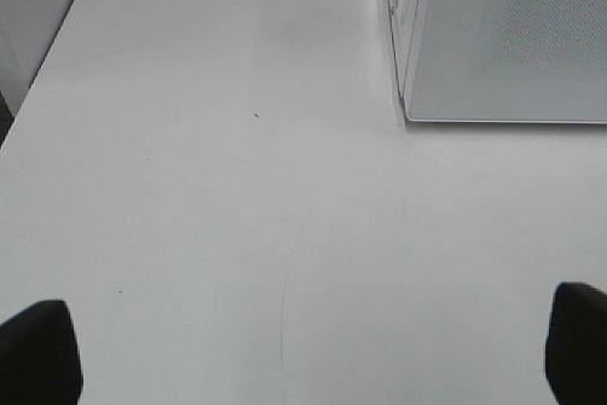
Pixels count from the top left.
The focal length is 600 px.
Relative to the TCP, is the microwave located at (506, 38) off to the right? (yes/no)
Yes
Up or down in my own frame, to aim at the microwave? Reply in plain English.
Shift up, then it points at the microwave.
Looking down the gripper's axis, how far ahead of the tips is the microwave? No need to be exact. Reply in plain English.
14 inches along the approach axis.
